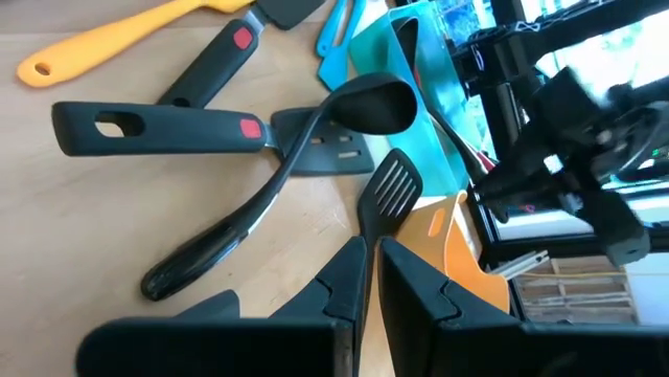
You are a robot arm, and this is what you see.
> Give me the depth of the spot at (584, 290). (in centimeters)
304 centimetres
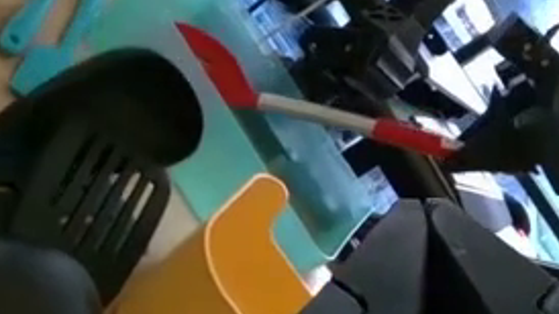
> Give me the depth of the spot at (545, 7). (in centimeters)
301 centimetres
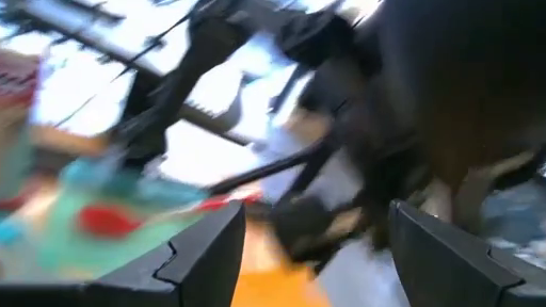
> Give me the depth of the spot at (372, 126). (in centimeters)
22 centimetres
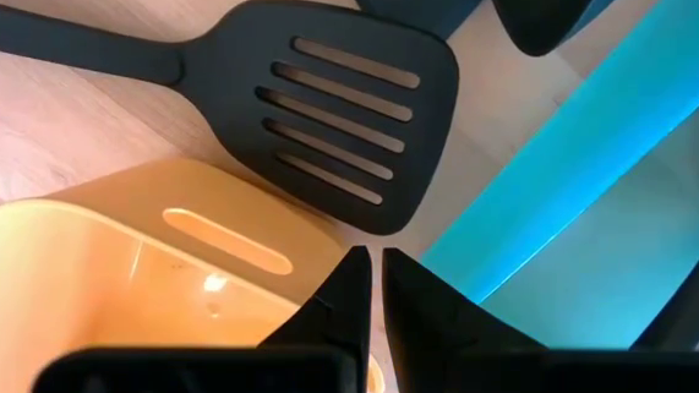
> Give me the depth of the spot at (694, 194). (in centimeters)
18 centimetres
